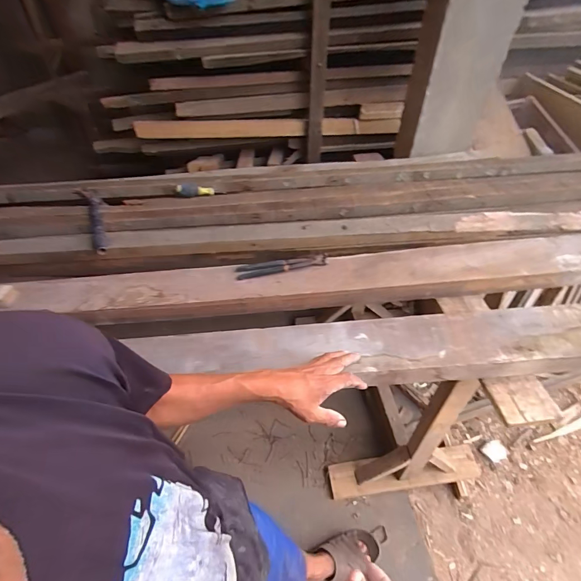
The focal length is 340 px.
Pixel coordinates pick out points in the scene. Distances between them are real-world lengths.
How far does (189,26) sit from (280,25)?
0.313m

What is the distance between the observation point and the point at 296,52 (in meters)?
1.267

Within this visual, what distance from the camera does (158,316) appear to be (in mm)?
811

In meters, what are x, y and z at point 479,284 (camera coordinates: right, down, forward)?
(0.432, -0.015, 0.788)

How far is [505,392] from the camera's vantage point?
0.659 m

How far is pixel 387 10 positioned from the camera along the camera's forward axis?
118.1 centimetres

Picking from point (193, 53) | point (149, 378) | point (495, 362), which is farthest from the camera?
point (193, 53)

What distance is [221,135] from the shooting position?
4.770 ft

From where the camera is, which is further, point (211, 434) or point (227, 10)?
point (211, 434)

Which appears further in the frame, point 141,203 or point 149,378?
point 141,203

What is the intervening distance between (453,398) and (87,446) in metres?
0.857

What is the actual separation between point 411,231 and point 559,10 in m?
1.068

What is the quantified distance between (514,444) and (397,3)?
171.1cm

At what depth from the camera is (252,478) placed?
52.13 inches

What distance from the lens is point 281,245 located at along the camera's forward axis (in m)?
0.907

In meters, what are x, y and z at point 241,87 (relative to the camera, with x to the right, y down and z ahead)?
(-0.195, -0.812, 1.377)

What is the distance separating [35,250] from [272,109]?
1.035m

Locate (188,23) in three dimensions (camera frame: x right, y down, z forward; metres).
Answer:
(-0.348, -0.915, 1.179)

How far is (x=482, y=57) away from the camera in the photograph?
1002 mm

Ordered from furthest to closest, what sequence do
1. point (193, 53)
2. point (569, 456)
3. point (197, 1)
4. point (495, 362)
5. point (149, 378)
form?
point (569, 456), point (193, 53), point (197, 1), point (495, 362), point (149, 378)

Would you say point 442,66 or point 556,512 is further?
point 556,512

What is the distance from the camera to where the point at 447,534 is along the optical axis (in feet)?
4.001

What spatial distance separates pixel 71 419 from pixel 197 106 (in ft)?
4.733
